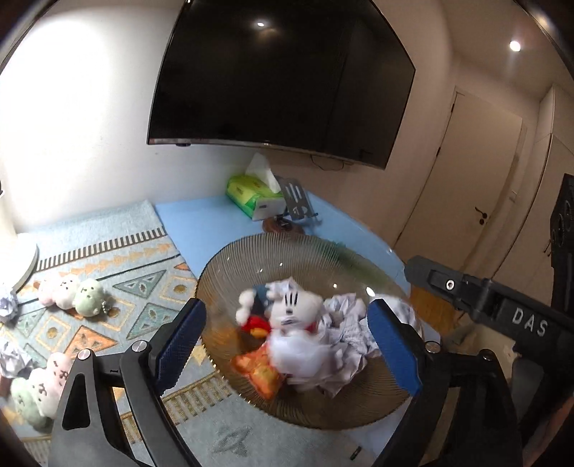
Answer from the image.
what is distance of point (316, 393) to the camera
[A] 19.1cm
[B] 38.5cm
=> [A]
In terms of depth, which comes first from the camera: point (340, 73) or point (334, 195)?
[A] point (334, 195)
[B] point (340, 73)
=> [B]
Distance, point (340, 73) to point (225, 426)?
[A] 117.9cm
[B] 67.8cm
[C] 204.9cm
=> [B]
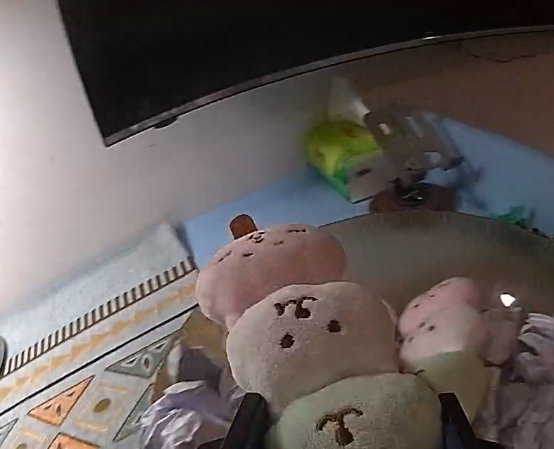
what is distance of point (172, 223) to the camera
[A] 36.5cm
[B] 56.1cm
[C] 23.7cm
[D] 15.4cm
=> [B]
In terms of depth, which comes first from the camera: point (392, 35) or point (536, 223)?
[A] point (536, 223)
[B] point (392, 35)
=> [A]
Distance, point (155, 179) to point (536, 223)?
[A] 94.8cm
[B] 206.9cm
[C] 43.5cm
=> [C]
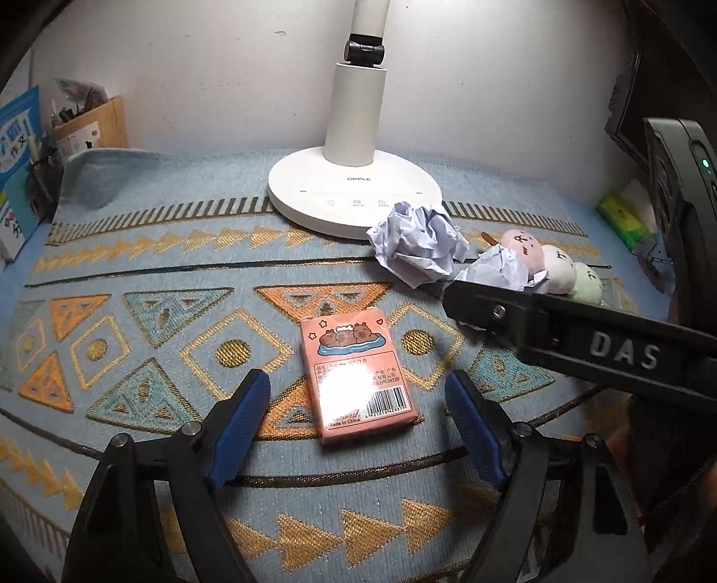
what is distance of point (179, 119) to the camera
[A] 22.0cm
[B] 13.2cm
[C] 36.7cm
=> [A]
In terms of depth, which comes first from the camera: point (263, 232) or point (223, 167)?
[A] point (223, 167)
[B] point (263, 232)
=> [B]
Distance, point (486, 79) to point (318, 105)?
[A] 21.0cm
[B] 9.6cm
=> [A]
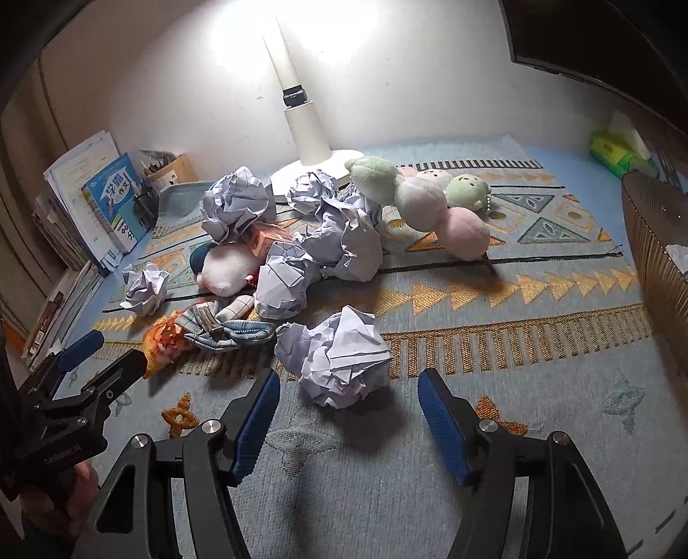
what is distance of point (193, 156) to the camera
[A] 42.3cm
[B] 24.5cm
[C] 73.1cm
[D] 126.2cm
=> [A]
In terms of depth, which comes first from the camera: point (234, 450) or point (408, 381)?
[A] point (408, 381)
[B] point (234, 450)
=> [B]
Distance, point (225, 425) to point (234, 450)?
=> 1.1cm
